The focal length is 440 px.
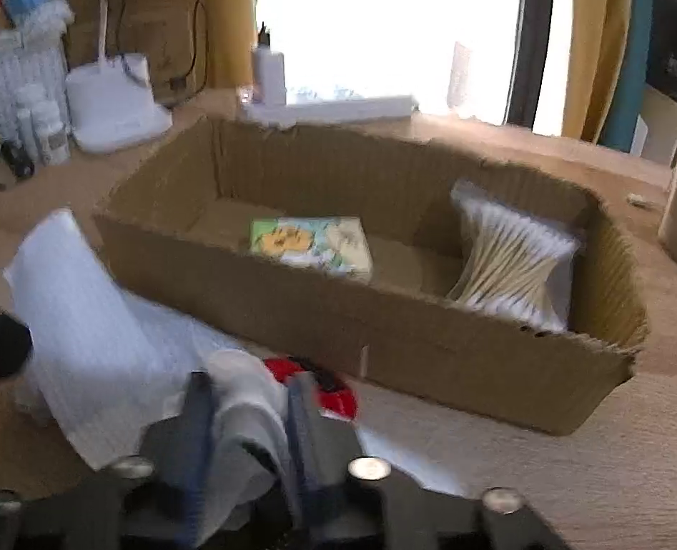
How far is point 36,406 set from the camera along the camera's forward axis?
0.16m

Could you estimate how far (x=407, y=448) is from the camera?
7.21 inches

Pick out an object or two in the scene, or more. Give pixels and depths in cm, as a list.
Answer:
- cardboard box (397,345): 17.6 cm
- small cartoon-printed tissue pack (312,245): 23.8 cm
- white cloth (254,416): 9.7 cm

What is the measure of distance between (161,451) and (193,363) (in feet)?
0.39

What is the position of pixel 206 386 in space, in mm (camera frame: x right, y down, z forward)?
(-32, 27, 102)

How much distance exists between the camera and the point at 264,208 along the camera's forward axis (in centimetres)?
30.6

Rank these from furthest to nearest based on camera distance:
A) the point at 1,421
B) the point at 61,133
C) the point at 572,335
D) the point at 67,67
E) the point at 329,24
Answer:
1. the point at 329,24
2. the point at 67,67
3. the point at 61,133
4. the point at 1,421
5. the point at 572,335

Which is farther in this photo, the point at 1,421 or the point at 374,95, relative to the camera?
the point at 374,95

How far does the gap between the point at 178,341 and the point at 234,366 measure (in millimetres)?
97

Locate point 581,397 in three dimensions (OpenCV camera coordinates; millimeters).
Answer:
(104, 50, 160)

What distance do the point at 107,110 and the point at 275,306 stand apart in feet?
1.16

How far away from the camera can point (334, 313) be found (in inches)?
6.89

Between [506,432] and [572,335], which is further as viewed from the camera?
[506,432]

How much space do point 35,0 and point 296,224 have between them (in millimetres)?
382

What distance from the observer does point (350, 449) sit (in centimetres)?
8.8

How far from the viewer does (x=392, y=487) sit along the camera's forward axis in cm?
7.3

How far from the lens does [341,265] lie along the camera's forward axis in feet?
0.76

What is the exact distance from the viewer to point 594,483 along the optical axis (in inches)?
6.57
